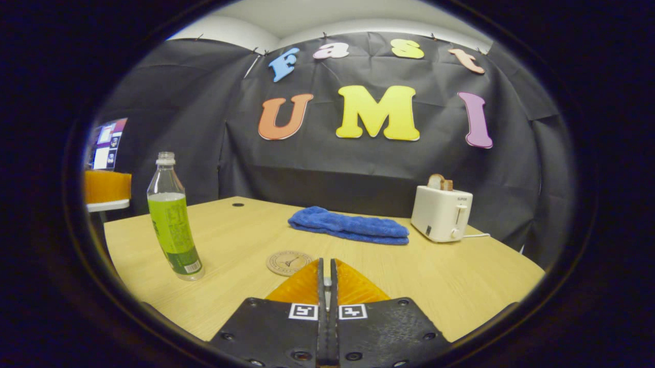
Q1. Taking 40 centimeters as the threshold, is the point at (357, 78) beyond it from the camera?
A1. yes

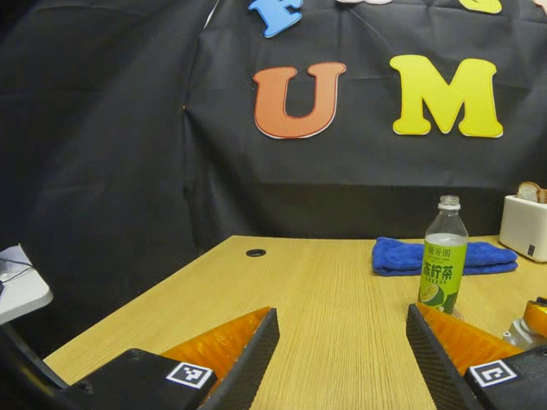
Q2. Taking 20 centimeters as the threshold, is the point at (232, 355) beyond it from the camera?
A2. no

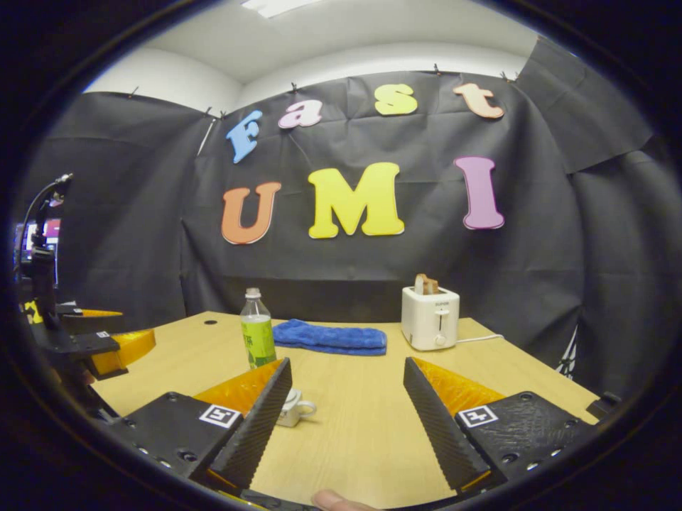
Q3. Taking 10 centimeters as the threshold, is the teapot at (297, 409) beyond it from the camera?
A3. yes

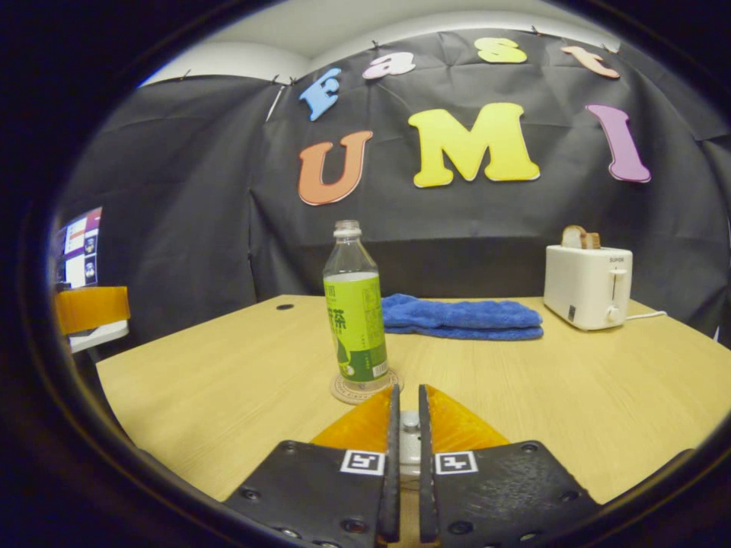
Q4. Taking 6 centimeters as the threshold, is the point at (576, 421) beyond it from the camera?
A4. yes

